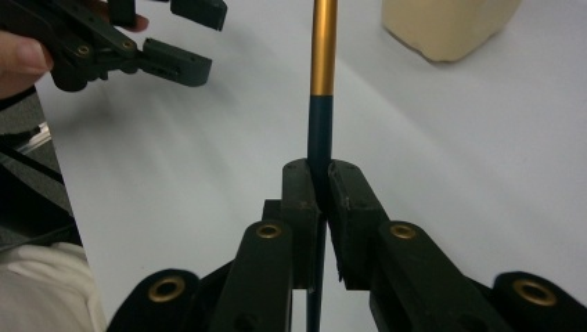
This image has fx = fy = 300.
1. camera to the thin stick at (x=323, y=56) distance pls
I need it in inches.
About 3.1 inches.
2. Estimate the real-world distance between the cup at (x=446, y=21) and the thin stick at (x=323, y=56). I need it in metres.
About 0.165 metres.
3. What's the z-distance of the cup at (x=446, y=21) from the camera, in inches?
It's about 7.8 inches away.
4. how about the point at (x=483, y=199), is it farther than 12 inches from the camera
No.
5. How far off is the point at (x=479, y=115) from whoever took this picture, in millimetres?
Maybe 214 millimetres.
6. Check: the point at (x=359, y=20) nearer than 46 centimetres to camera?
Yes.
